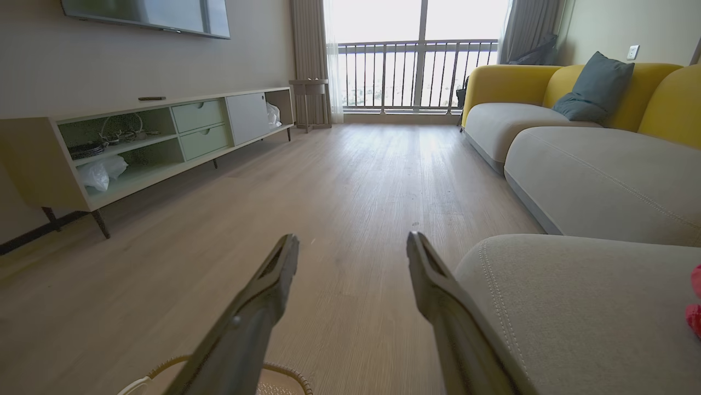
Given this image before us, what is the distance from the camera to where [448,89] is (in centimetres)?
320.3

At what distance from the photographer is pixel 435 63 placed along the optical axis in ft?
10.224

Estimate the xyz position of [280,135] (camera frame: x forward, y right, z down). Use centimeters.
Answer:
(279.2, -71.4, -63.8)

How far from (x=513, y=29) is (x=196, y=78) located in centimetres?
299.1

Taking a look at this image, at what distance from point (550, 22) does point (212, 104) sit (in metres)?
3.164

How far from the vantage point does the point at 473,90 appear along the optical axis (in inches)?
91.70

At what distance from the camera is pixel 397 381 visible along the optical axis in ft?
1.843

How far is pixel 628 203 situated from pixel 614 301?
502 millimetres

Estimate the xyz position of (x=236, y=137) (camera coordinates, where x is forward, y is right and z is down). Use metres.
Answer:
(1.734, -0.725, -0.384)

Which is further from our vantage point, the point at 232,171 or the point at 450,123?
the point at 450,123

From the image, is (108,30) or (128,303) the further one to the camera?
(108,30)

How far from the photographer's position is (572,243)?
39.6 cm

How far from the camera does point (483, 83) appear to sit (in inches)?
89.49

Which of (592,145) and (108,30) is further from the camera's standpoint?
(108,30)

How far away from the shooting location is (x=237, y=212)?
1268mm

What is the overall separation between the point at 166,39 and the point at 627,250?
6.926 feet

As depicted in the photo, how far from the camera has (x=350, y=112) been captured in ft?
11.219
